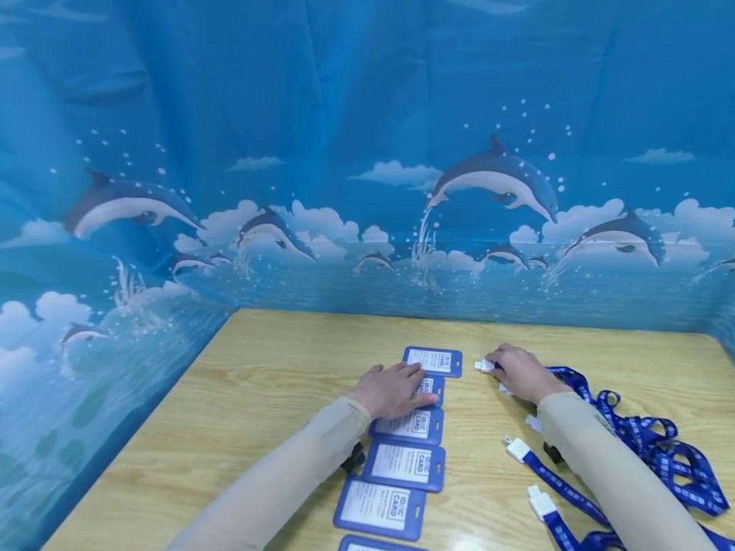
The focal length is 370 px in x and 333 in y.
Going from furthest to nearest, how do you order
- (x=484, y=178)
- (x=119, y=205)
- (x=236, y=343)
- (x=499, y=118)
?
1. (x=236, y=343)
2. (x=119, y=205)
3. (x=484, y=178)
4. (x=499, y=118)

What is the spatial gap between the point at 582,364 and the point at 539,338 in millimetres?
93

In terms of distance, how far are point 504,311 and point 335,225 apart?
377 millimetres

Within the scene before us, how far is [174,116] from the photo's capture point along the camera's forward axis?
54.2 cm

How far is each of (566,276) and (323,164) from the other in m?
0.455

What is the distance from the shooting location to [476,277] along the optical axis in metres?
0.647

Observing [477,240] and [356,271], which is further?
[356,271]

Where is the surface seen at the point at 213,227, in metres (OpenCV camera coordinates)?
(-0.261, -0.092, 0.668)

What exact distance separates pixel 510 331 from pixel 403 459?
1.159 feet

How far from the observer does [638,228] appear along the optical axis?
0.520 metres

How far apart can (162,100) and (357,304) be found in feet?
1.602

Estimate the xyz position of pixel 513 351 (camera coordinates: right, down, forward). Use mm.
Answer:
(236, 136, 568)

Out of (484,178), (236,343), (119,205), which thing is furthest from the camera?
(236,343)

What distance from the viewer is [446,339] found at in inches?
28.35

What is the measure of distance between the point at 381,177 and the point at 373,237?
11.9cm

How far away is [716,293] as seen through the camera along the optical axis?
0.593 meters

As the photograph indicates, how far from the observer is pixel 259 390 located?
2.146 feet

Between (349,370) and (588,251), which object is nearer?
(588,251)

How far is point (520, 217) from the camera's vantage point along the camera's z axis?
1.788 ft

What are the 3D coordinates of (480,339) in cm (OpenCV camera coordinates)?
(22.6, 14.3, 71.3)

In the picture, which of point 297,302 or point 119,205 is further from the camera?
point 297,302

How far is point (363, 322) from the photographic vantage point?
2.566 feet

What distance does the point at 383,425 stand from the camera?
570 millimetres
